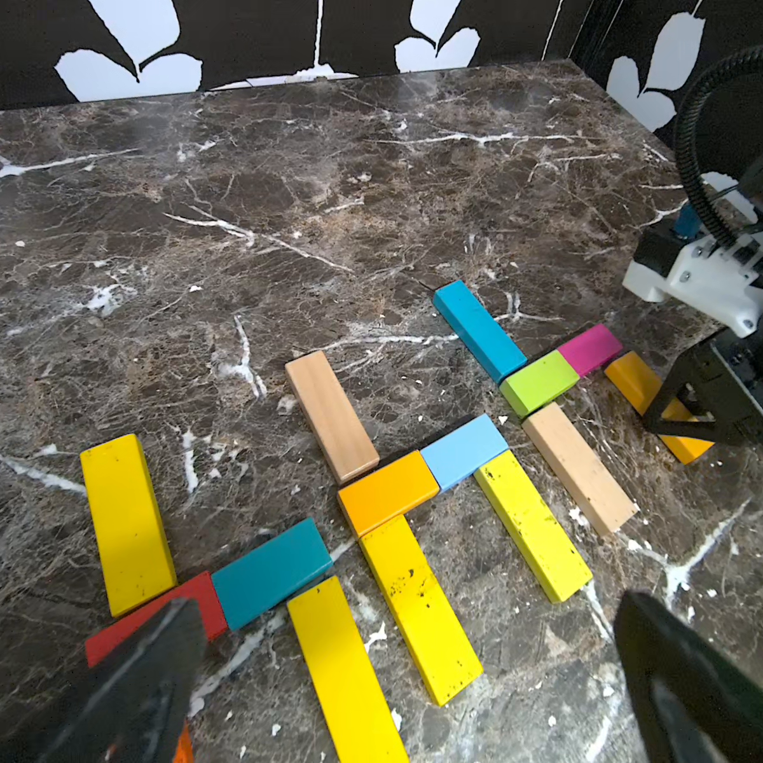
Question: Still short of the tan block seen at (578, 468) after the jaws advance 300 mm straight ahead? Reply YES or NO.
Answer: NO

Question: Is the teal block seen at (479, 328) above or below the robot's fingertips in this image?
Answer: above

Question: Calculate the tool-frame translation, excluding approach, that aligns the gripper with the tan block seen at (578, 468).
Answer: right 126 mm, down 110 mm

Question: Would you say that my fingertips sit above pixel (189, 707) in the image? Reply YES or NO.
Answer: YES

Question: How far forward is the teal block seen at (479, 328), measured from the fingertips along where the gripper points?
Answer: approx. 267 mm

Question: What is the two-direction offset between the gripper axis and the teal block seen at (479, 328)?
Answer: right 63 mm, down 42 mm

